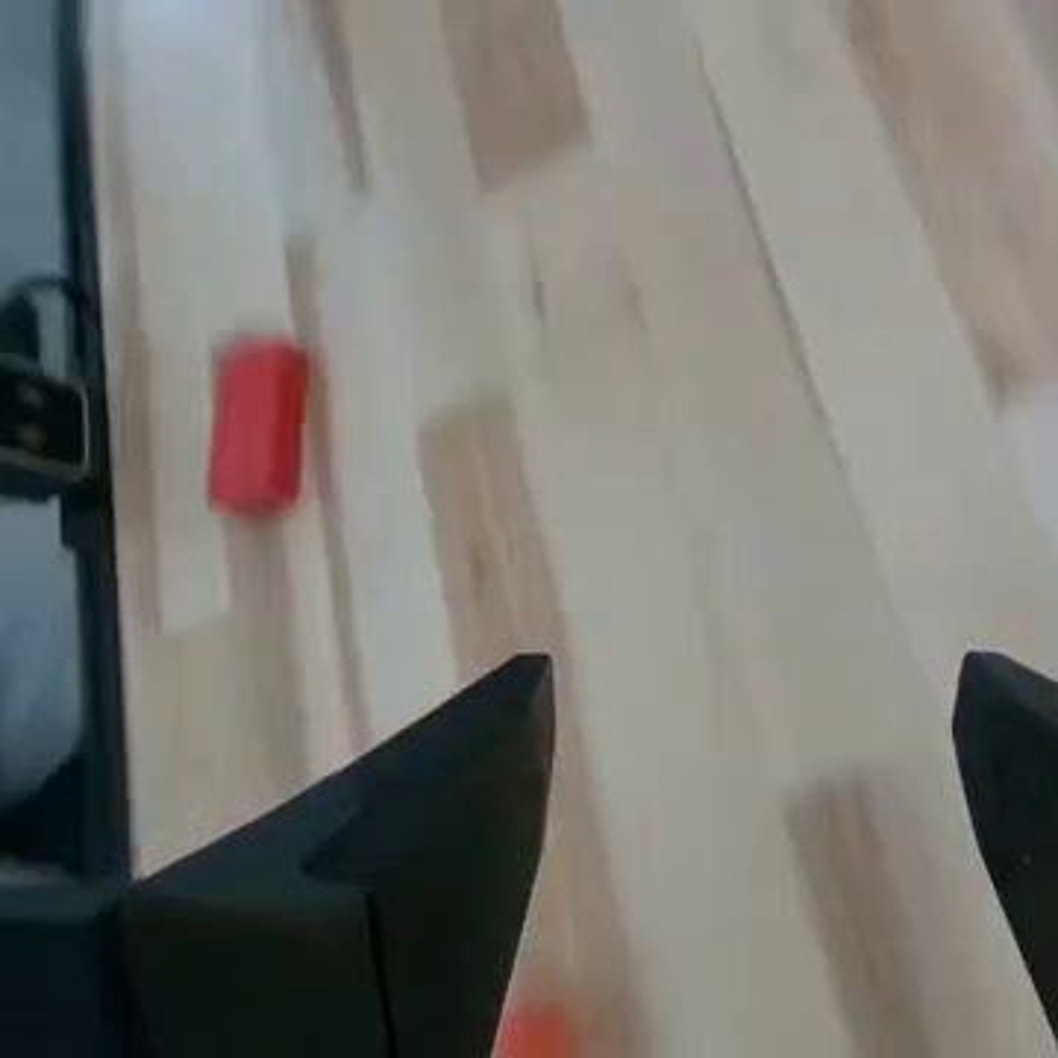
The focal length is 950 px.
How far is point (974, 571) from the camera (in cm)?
25.0
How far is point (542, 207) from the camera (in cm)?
33.0
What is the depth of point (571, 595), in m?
0.293
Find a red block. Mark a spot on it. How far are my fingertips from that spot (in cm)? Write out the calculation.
Where the fingertips would meet: pixel (760, 700), depth: about 10.9 cm
Red block: pixel (260, 427), depth: about 33.4 cm
Forward = object depth - fingertip depth = 33.4 - 10.9 = 22.5 cm
Right of the fingertips: about -15.5 cm
Down from the fingertips: about -5.8 cm
Distance = sqrt(forward^2 + right^2 + down^2) = sqrt(22.5^2 + (-15.5)^2 + (-5.8)^2) = 27.9 cm
